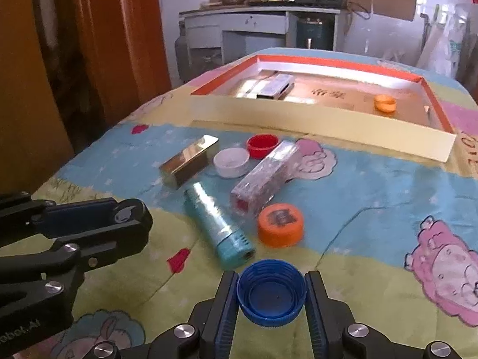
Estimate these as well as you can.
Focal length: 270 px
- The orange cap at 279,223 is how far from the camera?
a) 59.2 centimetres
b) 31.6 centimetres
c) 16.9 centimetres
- c
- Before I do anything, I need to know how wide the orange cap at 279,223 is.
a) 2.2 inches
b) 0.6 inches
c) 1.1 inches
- c
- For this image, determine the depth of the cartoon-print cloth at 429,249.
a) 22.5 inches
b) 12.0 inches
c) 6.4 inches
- c
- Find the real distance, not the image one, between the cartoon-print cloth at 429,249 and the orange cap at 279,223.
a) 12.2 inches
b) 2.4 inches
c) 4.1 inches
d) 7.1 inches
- c
